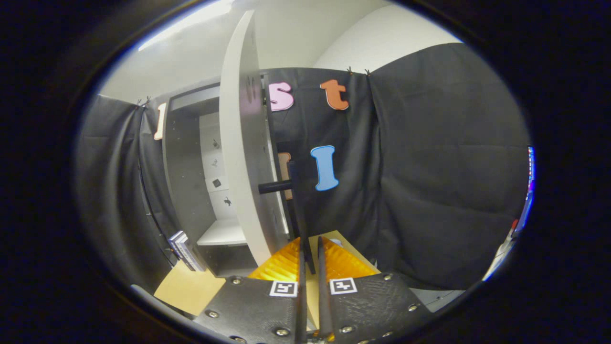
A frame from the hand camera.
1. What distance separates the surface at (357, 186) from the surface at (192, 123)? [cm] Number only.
107.1
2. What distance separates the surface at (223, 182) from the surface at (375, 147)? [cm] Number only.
97.5
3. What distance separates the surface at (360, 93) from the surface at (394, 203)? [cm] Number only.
92.2
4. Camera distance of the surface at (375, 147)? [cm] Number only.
100.5
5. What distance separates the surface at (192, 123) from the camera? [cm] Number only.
54.3
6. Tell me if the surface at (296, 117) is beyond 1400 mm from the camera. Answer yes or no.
no
